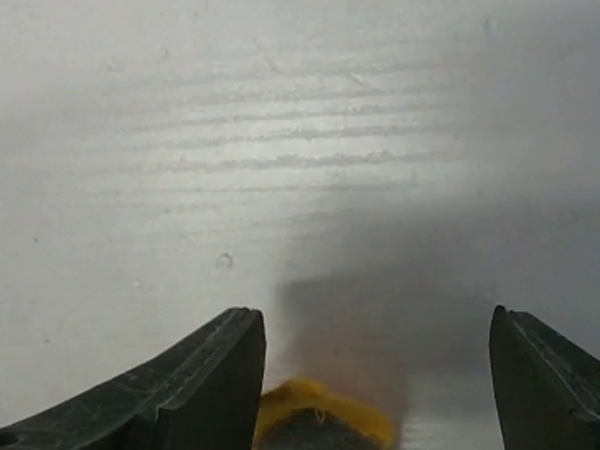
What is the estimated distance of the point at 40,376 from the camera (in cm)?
18.9

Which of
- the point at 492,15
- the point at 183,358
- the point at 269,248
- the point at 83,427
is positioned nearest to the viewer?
the point at 83,427

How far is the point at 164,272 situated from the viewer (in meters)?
0.174

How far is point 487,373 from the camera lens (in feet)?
0.509

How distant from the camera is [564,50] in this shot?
0.140 metres

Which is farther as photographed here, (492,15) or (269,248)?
(269,248)

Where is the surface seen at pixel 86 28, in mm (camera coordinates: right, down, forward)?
(-53, -49, 170)

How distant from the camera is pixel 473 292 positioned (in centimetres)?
15.3

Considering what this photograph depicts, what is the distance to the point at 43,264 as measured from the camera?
0.183 metres

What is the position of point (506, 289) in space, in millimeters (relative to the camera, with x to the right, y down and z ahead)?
(50, 15, 151)

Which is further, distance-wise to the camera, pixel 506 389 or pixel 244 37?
pixel 244 37

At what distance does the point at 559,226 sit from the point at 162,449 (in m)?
0.103

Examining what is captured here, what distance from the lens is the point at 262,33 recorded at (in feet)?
0.518

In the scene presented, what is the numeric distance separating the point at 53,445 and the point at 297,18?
112mm

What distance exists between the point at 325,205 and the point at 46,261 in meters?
0.078

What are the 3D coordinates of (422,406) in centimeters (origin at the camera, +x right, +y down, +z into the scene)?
(3.1, 4.6, 16.1)

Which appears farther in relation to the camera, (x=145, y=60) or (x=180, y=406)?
(x=145, y=60)

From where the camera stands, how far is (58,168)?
0.177 meters

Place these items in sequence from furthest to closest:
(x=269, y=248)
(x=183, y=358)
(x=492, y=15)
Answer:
(x=269, y=248) → (x=492, y=15) → (x=183, y=358)

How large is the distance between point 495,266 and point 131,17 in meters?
0.108

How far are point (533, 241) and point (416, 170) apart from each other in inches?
1.27

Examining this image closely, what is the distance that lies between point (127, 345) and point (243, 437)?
0.204 ft

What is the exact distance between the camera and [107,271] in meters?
0.178
